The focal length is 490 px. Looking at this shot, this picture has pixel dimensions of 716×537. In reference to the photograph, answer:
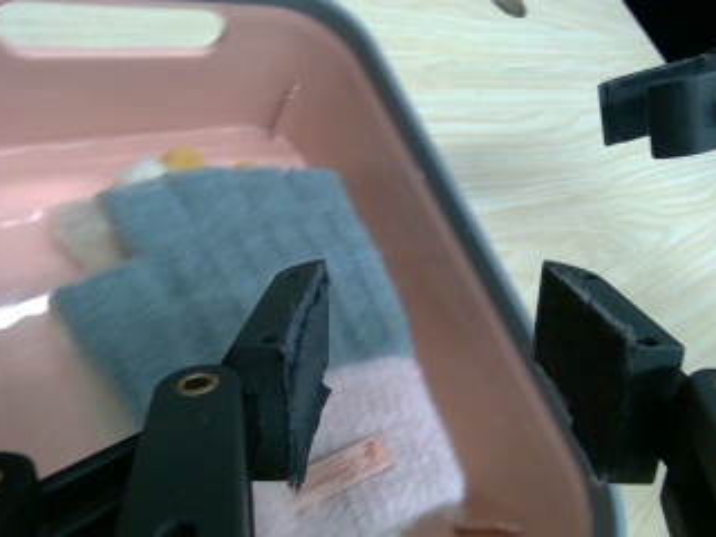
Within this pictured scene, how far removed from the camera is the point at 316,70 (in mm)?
245

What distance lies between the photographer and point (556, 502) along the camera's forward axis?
187 mm

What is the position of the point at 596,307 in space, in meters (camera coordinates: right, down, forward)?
(0.040, 0.007, 0.078)

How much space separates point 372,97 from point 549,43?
340 mm

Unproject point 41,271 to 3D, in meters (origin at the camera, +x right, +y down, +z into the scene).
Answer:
(-0.131, 0.001, 0.211)

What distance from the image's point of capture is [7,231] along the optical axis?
0.212m

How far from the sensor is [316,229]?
19.7cm

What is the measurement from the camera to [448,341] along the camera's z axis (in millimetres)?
222

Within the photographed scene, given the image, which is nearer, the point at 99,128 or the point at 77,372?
the point at 77,372

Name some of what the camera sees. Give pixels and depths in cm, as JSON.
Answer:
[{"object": "pale pink cloth", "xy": [392, 437], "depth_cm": 15.2}]

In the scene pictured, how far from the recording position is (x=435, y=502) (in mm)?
151

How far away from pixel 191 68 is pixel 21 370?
0.146 meters

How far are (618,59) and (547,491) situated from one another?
51.2 cm

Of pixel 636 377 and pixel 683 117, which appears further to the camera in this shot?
pixel 683 117

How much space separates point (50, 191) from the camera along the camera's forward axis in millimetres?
226

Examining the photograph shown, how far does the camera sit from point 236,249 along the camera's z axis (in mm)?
182

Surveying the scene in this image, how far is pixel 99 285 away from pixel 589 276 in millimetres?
145
